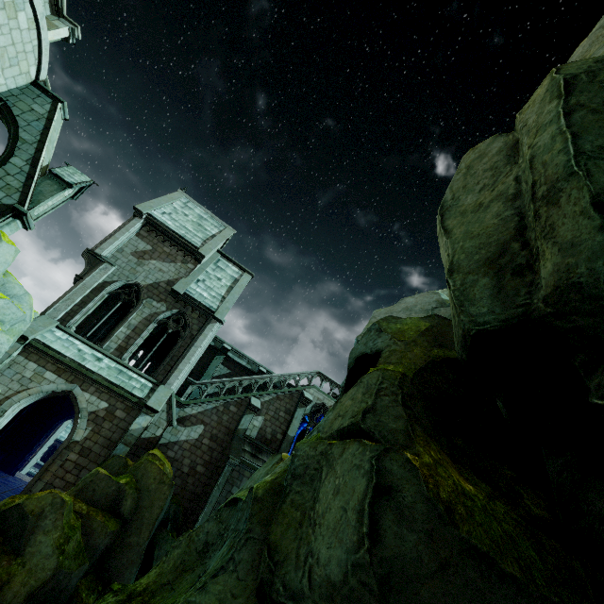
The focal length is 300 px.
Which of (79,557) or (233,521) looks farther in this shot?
(79,557)

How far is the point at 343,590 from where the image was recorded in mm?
2799

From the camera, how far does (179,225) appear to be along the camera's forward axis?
71.7ft

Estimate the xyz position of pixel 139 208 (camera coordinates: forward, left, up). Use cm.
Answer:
(1986, 1071, 618)

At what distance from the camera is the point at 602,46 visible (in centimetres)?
588

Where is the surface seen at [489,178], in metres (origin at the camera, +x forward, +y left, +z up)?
(5.79, -3.59, 2.36)

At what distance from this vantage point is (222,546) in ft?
16.3

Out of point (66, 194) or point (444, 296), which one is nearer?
point (444, 296)

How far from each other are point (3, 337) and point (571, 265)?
16367mm

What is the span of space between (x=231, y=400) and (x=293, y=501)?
1591cm

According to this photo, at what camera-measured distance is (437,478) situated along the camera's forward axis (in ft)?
11.1

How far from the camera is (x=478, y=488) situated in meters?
4.07

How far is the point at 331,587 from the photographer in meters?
2.91

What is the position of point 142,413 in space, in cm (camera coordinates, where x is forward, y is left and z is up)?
(1523, 807, -564)

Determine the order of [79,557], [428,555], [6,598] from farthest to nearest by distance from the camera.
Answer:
[79,557], [6,598], [428,555]

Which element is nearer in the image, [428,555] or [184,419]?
[428,555]

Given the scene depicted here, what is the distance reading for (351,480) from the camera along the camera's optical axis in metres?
3.55

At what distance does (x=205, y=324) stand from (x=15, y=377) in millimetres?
9139

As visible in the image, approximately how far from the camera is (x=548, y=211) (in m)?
3.60

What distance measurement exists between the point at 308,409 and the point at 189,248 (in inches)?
553

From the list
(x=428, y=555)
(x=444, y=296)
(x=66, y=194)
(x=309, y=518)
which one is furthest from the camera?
(x=66, y=194)

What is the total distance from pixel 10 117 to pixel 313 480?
1942 cm

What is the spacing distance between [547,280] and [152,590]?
7.47m
